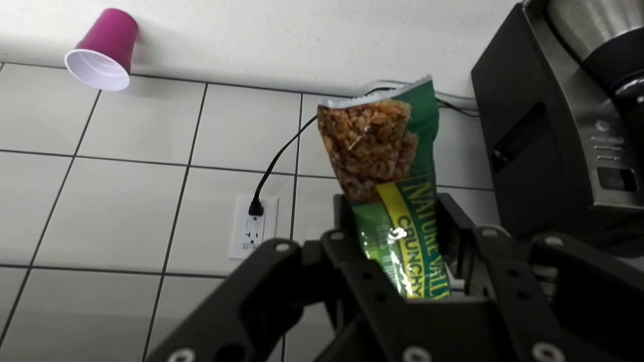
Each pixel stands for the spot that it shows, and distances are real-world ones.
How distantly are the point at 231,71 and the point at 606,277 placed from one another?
0.745m

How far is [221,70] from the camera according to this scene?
750 millimetres

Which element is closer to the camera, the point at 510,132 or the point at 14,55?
the point at 510,132

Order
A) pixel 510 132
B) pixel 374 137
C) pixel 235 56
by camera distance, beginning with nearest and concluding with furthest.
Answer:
1. pixel 374 137
2. pixel 510 132
3. pixel 235 56

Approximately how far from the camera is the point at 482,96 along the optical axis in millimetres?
683

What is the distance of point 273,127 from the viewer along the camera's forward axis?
75.5 cm

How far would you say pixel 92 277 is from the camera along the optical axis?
1.916 ft

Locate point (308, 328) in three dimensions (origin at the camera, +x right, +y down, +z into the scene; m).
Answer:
(-0.028, 0.243, 0.590)

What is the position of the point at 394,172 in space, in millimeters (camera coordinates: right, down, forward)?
(27, -2, 146)

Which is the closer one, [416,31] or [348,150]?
[348,150]

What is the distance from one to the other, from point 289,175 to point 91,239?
13.85 inches

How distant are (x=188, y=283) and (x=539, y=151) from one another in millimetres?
567

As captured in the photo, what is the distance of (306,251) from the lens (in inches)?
5.01

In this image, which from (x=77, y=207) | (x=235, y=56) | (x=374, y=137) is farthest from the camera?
(x=235, y=56)

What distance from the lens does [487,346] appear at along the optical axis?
0.081 meters

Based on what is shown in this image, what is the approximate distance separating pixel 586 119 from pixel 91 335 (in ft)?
2.460

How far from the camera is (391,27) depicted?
64.0 centimetres

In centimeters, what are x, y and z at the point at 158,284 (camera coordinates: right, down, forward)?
(-26.9, 17.4, 59.2)

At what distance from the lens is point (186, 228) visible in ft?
2.096

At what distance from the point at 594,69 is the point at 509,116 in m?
0.123

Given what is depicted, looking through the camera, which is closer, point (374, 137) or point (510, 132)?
point (374, 137)

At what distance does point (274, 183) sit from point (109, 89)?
325 mm

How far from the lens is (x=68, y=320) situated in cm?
55.4
